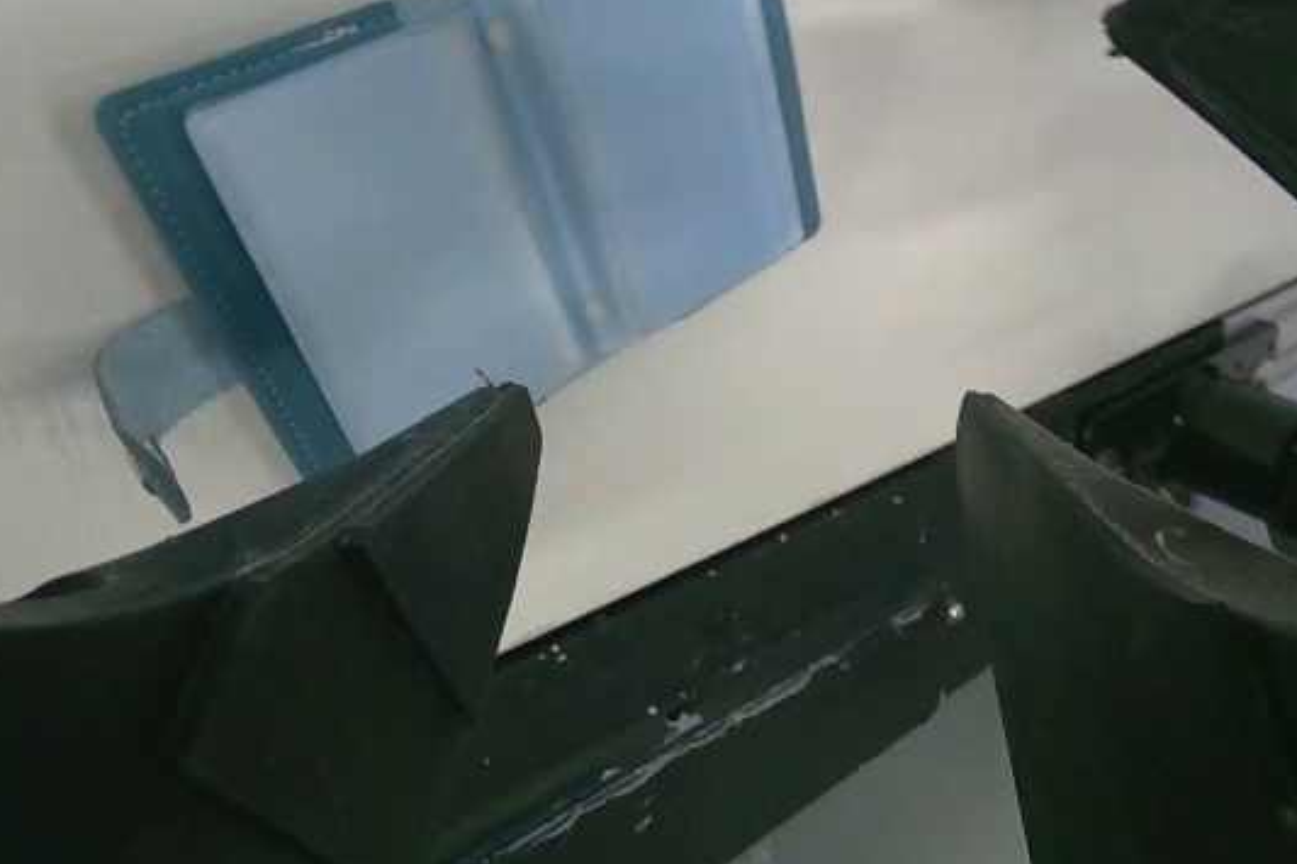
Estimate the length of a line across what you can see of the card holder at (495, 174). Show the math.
Real span ≈ 15.7 cm
Opposite edges: (195, 292), (795, 82)
Apparent span = √((795 − 195)² + (292 − 82)²) = 636 px
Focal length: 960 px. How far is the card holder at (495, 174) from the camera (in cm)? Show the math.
Depth = focal length × real span ÷ apparent span = 960 × 15.7 ÷ 636 = 23.7 cm
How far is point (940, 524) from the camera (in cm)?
38.9
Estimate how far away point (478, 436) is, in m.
0.119
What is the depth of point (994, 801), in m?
0.485
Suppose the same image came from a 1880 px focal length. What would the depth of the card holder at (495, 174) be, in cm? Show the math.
Depth = focal length × real span ÷ apparent span = 1880 × 15.7 ÷ 636 = 46.4 cm
